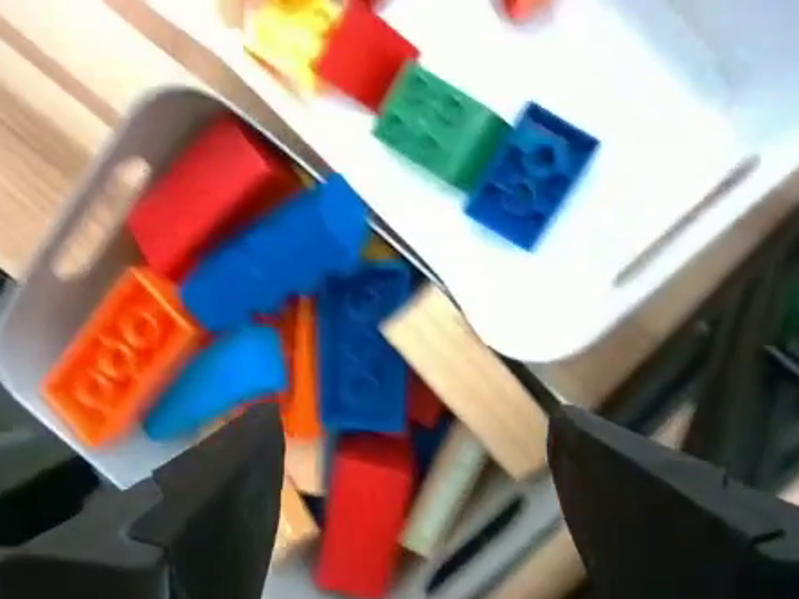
- Scanning the image left to right, which of the long blue block at (236, 371) or the blue brick at (535, 168) would the arm reach last?
1: the blue brick 2: the long blue block
- 1
- Between the claim that the orange block at (135, 342) is further left than the blue brick at (535, 168) and the claim that the blue brick at (535, 168) is further left than the orange block at (135, 342), which is correct, the first claim or the second claim?
1: the second claim 2: the first claim
- 2
- Sorting the long blue block at (236, 371) and the blue brick at (535, 168) by pixel row counted from the top, largest first, which ends up first in the list: the long blue block at (236, 371) or the blue brick at (535, 168)?
1: the blue brick 2: the long blue block
- 2
